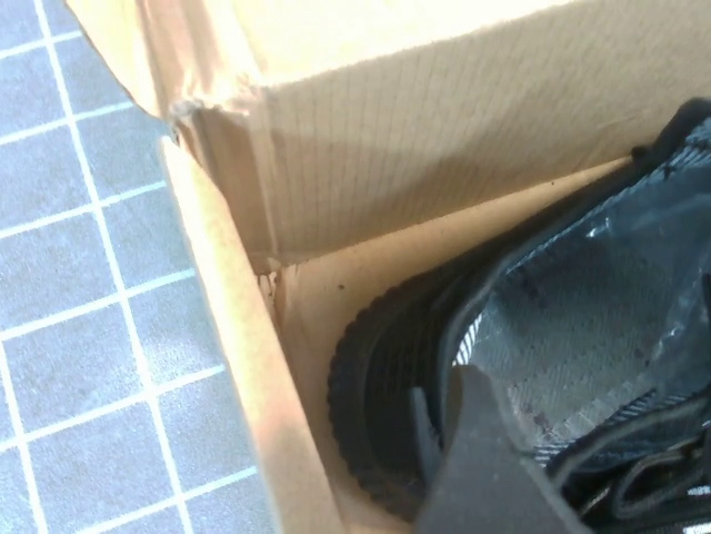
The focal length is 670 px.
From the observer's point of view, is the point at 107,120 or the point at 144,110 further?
the point at 107,120

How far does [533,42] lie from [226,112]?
3.18 inches

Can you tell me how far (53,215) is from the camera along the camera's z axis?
282 millimetres

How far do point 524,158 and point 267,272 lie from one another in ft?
0.35

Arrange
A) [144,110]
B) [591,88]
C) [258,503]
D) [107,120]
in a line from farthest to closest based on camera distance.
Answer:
1. [107,120]
2. [258,503]
3. [591,88]
4. [144,110]

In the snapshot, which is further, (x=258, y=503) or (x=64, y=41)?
(x=64, y=41)

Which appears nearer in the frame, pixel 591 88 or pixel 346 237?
pixel 591 88

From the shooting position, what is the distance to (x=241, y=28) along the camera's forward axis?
0.16 m

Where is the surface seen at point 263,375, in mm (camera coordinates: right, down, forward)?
(-19, 20, 144)

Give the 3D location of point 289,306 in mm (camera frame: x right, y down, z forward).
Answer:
(-25, 10, 267)

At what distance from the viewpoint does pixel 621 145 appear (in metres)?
0.27

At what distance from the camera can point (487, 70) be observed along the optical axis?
17.9 cm

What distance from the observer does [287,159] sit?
0.19 meters

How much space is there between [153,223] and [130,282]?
2.7 cm

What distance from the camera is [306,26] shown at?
162mm

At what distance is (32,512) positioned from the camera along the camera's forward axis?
0.817ft

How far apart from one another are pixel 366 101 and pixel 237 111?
0.03 metres

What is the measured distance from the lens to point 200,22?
0.16 metres

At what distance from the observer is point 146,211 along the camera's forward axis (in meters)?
0.28

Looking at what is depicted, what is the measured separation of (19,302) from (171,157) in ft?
0.51

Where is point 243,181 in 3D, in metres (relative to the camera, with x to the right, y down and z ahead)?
(-0.031, -0.029, 0.193)

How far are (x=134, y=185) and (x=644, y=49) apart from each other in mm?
199

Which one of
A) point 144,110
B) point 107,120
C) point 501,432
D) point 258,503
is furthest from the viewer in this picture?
point 107,120
